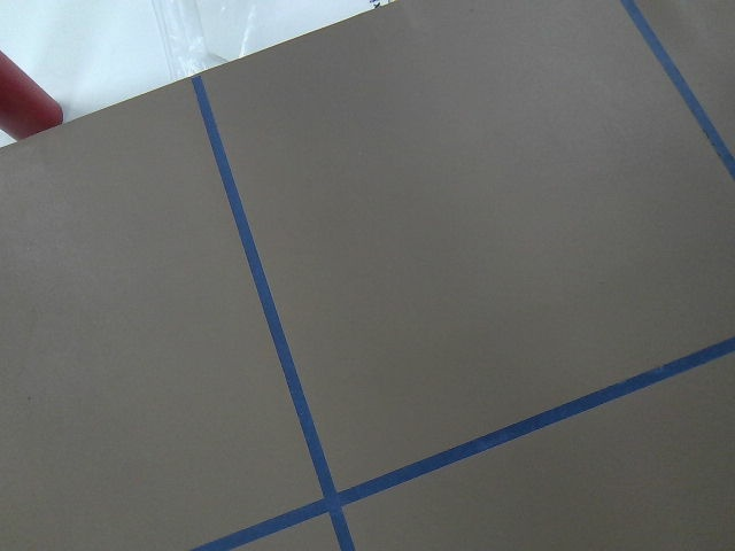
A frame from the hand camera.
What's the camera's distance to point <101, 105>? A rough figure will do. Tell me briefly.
The range from the camera to point <101, 105> is 62 cm.

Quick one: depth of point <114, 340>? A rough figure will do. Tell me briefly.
The camera depth at point <114, 340> is 44 cm.

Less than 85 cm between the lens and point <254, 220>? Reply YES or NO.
YES

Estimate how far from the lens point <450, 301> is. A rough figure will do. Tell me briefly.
Looking through the camera, point <450, 301> is about 43 cm away.

